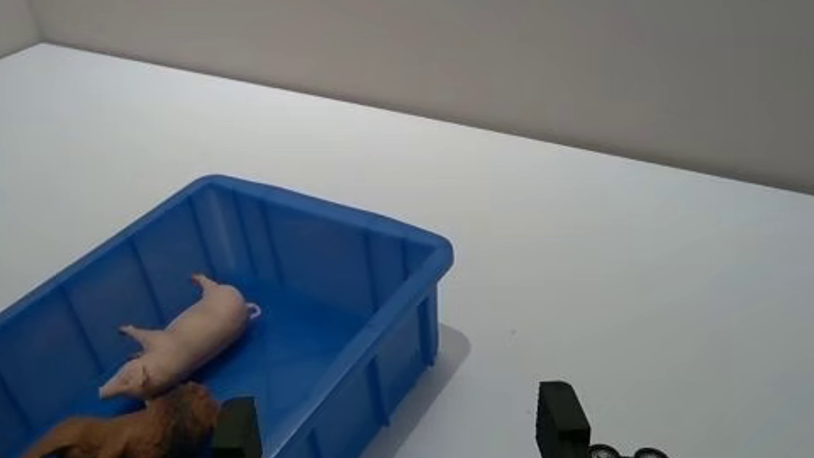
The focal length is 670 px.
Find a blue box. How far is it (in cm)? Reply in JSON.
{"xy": [341, 279], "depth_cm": 38.8}
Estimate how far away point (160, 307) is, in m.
0.40
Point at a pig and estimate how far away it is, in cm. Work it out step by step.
Position in the image: (202, 331)
Edge pixels: (98, 392), (238, 292)
Size in pixels = sqrt((238 - 98)^2 + (392 - 292)^2) = 172 px
Real size: about 8.9 cm
Depth = focal length * real size / size in pixels = 670 * 8.9 / 172 = 34.7 cm
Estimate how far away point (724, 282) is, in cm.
39.2
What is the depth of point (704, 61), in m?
0.45
